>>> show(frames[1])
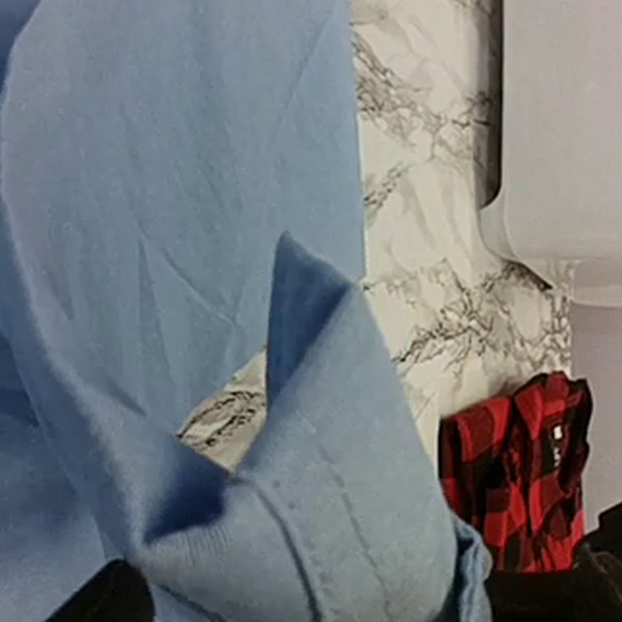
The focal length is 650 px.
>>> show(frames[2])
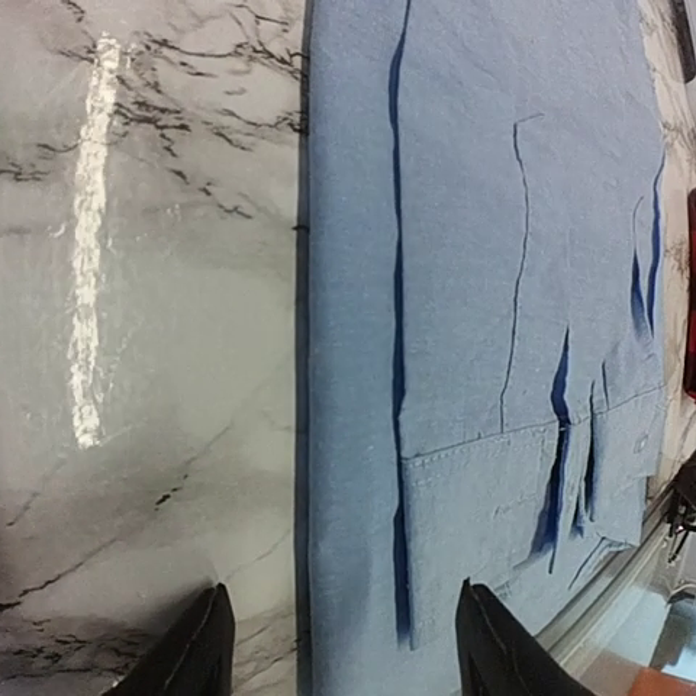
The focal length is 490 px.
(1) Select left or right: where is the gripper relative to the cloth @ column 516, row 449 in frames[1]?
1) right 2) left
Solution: 2
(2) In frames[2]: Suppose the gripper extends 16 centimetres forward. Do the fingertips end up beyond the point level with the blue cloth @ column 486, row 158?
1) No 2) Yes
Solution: 2
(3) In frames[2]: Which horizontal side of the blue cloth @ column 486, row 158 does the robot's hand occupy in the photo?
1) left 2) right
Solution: 1
